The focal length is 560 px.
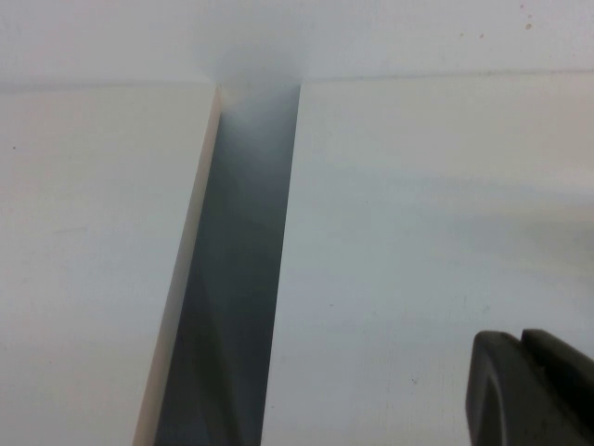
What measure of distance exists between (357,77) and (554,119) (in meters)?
0.20

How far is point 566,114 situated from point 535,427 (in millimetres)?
506

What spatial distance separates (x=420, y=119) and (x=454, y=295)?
231mm

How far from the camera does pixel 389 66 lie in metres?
0.58

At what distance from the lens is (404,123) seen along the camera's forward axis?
533 millimetres

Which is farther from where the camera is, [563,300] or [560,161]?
[560,161]

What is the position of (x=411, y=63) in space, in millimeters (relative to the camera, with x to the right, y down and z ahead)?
(121, -171, 578)

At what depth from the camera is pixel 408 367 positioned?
31.7cm

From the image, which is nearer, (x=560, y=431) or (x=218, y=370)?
(x=560, y=431)

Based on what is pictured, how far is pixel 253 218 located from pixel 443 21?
31.6 centimetres

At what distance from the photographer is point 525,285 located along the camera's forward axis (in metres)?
0.35

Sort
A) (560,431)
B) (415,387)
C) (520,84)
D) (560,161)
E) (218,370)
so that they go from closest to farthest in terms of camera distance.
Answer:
(560,431) < (415,387) < (560,161) < (520,84) < (218,370)

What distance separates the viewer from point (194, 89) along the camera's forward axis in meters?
0.62

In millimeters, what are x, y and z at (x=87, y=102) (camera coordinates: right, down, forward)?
(-229, -142, 628)

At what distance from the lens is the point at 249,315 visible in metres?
0.80

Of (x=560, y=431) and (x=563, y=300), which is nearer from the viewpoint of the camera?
(x=560, y=431)

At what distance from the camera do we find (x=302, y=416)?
29.9 centimetres

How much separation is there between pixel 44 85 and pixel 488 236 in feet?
1.64

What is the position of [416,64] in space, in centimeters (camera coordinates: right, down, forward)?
(12.6, -17.0, 57.8)

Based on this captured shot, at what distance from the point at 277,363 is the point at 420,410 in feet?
0.28

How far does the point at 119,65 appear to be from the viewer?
1.975ft

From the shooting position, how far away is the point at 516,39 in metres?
0.56

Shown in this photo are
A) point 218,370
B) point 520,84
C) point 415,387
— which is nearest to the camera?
point 415,387
